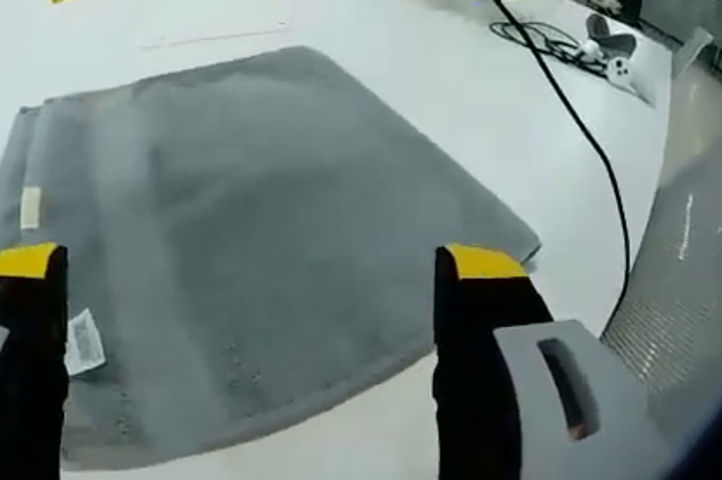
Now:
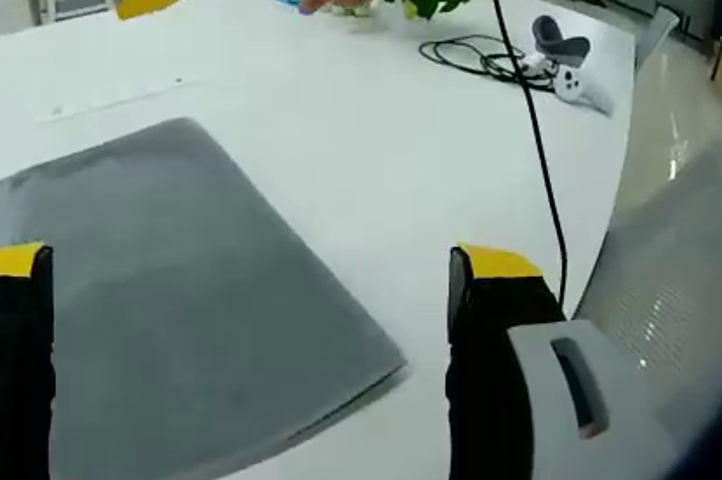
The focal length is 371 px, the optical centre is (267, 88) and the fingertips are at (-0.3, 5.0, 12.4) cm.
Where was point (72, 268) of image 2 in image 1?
[202, 170]
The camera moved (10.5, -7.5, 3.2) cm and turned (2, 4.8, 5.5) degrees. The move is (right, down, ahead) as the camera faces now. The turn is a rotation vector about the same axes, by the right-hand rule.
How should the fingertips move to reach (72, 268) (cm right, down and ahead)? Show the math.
Match in image 1: (202, 170)
Lens distortion: too large to triangulate
Estimated depth ≈ 25.1 cm
Right of the camera ≈ -16.3 cm
Down from the camera ≈ 15.0 cm
Offset = (right, down, depth) − fingertips = (-16.3, 15.0, 25.1) − (-0.3, 5.0, 12.4) = (-16.0, 10.0, 12.7) cm
Between the fingers? no
